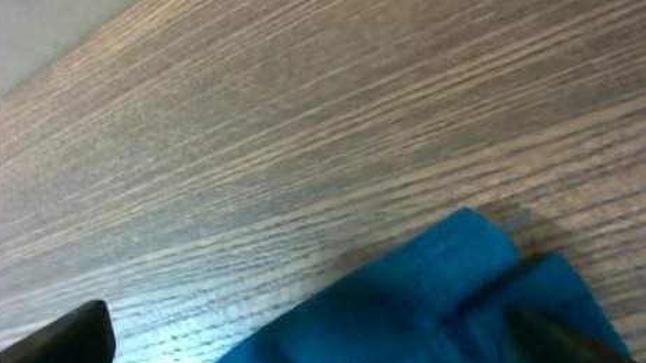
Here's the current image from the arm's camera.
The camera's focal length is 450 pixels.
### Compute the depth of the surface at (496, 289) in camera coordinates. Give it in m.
0.104 meters.

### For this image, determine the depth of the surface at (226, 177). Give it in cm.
15.1 centimeters.

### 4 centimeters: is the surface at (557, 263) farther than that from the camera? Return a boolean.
True

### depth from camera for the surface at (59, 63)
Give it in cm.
21.2 centimeters.

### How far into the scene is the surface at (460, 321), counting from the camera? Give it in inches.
4.1 inches.

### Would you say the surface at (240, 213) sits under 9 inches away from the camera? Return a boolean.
True

